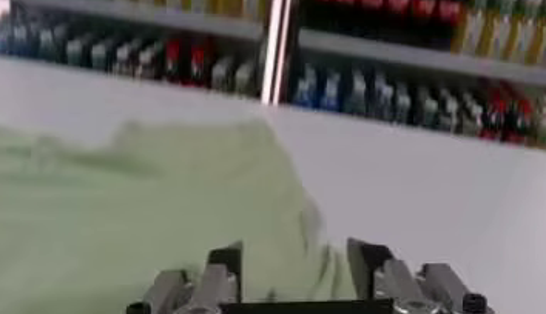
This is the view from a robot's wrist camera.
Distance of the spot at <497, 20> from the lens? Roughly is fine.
Its depth is about 54 in.

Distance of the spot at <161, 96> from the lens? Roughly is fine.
Its depth is about 26 in.

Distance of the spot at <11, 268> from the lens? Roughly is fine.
Its depth is about 14 in.

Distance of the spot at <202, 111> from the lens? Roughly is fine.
Its depth is about 25 in.

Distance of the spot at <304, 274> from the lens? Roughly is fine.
Its depth is about 15 in.

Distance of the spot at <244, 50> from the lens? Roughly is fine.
Its depth is about 66 in.

